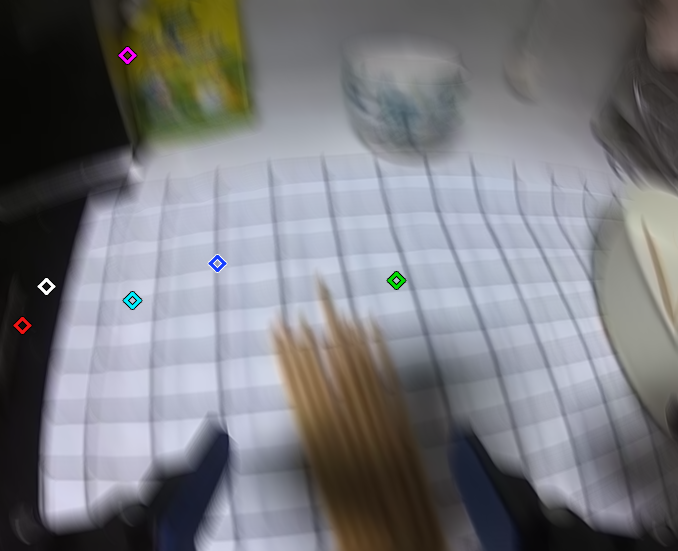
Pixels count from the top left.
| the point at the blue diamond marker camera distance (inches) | 11.3 |
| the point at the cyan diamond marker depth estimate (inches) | 10.4 |
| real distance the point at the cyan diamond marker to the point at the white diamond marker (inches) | 4.2 |
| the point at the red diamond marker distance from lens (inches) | 9.7 |
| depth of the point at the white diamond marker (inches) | 10.7 |
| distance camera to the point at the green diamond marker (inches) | 11.4 |
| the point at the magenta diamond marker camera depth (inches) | 12.3 |
